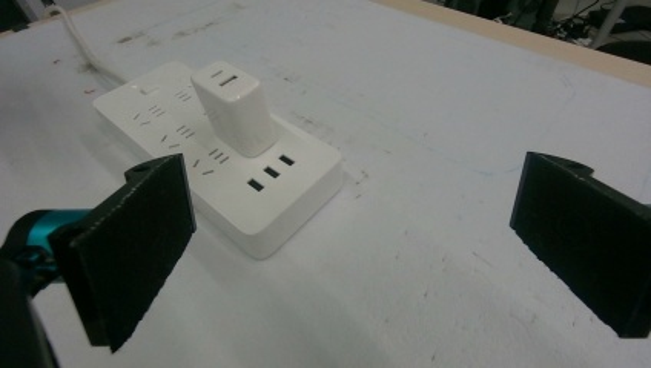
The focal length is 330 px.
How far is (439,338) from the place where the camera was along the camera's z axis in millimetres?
177

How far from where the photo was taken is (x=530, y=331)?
0.581 feet

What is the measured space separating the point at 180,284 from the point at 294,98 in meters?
0.196

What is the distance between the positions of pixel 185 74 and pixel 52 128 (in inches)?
5.39

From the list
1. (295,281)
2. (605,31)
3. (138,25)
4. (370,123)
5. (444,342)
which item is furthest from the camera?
(605,31)

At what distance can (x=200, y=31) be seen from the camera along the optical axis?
43.1cm

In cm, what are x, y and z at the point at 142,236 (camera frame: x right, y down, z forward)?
(-4.0, 1.2, 7.2)

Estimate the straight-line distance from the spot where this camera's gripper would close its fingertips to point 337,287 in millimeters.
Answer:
102

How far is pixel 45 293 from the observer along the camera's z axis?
8.04 inches

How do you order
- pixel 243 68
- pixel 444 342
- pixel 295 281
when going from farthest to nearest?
pixel 243 68
pixel 295 281
pixel 444 342

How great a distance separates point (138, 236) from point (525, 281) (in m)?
0.206

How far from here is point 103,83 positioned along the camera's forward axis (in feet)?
1.176

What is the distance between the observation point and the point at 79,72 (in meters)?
0.376

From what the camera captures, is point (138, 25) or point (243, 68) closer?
point (243, 68)

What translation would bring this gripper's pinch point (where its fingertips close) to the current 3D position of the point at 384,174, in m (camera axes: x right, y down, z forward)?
(0.037, -0.014, 0.142)

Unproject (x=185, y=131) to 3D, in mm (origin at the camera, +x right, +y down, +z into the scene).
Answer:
(-106, -40, 253)

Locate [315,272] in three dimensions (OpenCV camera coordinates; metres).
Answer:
(-0.006, 0.055, 0.206)

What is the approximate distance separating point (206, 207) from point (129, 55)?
29.3 cm

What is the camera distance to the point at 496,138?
27.4 cm

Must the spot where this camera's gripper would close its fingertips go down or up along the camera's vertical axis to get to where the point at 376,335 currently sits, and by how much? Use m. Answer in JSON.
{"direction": "down", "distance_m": 0.076}

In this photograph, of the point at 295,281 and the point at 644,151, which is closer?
the point at 295,281

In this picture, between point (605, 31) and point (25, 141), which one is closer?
point (25, 141)

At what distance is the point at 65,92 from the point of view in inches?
13.80

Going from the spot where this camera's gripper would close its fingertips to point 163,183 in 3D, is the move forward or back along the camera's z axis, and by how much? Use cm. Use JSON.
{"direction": "back", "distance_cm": 3.0}

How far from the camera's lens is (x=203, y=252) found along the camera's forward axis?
0.217 meters

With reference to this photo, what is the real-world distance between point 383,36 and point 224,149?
26.1 cm

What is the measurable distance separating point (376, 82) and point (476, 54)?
122 mm
